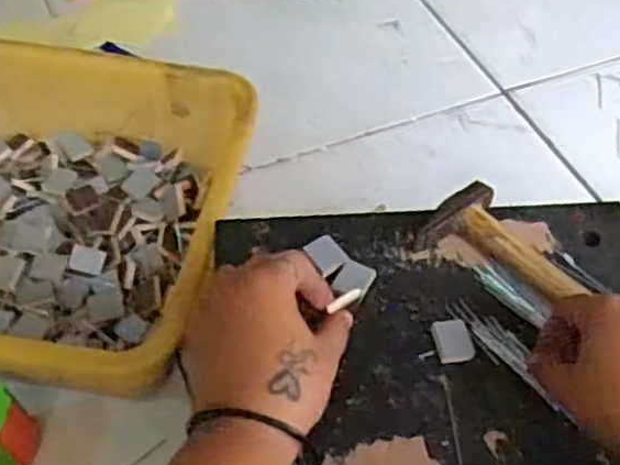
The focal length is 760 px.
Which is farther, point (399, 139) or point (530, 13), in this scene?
point (530, 13)

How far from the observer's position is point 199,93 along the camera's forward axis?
62.6 centimetres

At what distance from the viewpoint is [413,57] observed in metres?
0.818

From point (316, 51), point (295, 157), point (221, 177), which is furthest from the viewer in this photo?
point (316, 51)

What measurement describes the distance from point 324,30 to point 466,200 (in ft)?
1.357

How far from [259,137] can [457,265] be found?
0.323 m

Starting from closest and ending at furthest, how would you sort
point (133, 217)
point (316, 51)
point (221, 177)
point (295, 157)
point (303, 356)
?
point (303, 356) → point (221, 177) → point (133, 217) → point (295, 157) → point (316, 51)

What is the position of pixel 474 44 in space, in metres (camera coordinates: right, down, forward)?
(0.186, -0.212, 0.846)

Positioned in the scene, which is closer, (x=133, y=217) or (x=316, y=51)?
(x=133, y=217)

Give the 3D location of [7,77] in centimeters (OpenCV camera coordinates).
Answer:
(-25.3, -13.0, 66.2)

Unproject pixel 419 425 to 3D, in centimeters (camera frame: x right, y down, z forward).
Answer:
(6.1, 10.7, 41.9)

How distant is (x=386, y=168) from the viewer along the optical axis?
720 mm

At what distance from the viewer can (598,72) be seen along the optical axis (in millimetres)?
806

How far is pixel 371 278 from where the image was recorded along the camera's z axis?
1.548 ft

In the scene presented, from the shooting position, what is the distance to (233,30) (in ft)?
2.793

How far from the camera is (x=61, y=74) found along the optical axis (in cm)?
66.4

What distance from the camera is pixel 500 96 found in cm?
78.4

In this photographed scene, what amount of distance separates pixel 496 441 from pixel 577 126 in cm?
43.7

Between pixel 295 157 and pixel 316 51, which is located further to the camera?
pixel 316 51

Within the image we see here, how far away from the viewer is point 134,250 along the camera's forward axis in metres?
0.589

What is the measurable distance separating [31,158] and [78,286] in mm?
165

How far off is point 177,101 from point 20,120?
15.4 cm

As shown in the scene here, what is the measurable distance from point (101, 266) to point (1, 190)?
12.8 centimetres
